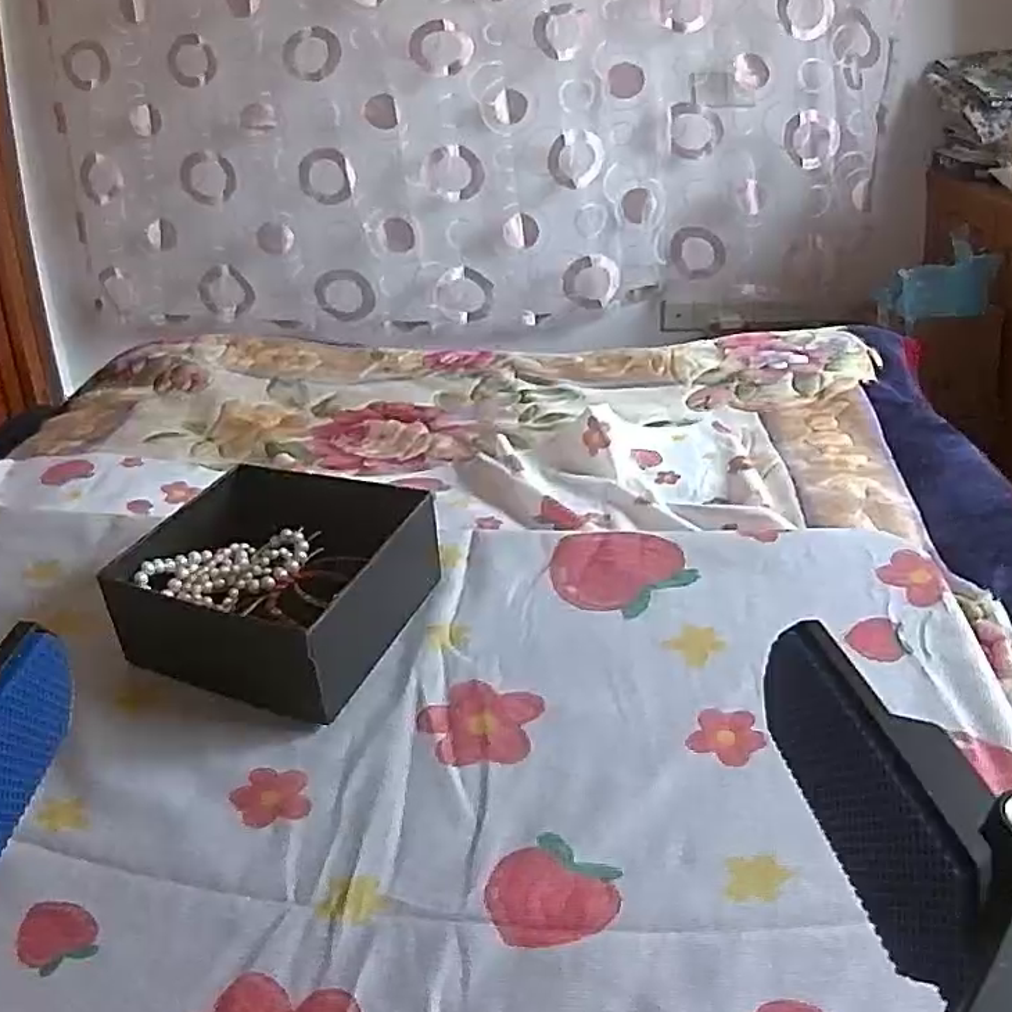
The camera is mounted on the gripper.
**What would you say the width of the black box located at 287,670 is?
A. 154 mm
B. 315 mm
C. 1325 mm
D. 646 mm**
A

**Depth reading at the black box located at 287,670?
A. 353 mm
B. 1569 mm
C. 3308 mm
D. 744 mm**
A

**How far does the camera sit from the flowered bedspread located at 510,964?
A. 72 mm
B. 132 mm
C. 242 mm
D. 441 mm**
C

